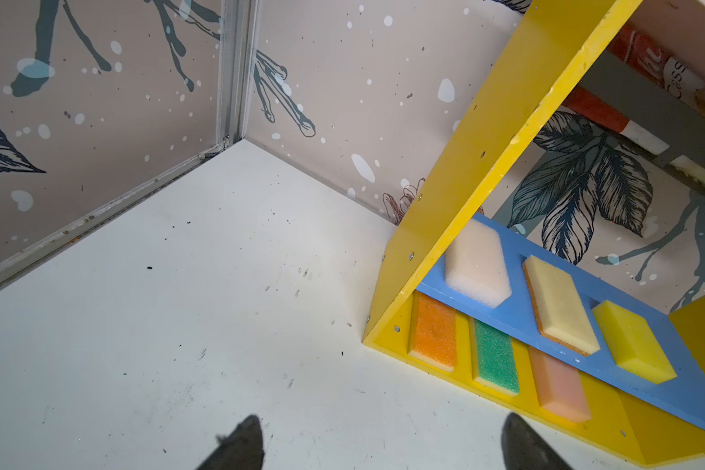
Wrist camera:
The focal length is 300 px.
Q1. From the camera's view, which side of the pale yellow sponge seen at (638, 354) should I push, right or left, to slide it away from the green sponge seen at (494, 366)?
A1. left

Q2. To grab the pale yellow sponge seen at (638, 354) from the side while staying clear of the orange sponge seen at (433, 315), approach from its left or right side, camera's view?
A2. right

